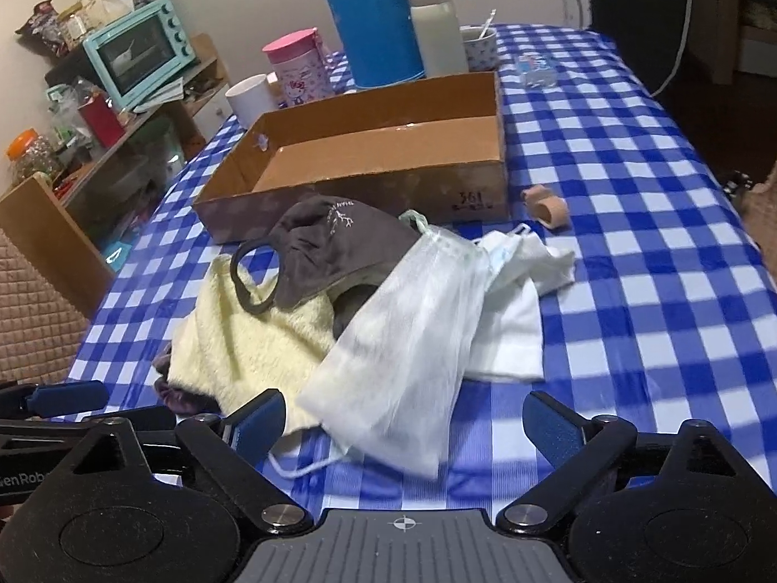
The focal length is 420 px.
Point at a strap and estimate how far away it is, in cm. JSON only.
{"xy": [242, 293], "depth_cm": 34.1}
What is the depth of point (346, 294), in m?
0.303
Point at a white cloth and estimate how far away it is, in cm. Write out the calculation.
Pixel: (508, 343)
Opposite edges: (514, 380), (528, 228)
Size in the image = √((528 − 514)² + (380 − 228)²) = 153 px
Real size ≈ 10.8 cm
Distance from the camera = focal length × real size / size in the image = 420 × 10.8 / 153 = 29.6 cm
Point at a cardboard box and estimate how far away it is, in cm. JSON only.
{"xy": [421, 145], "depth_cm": 48.6}
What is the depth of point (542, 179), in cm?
40.1
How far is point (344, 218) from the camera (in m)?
0.316
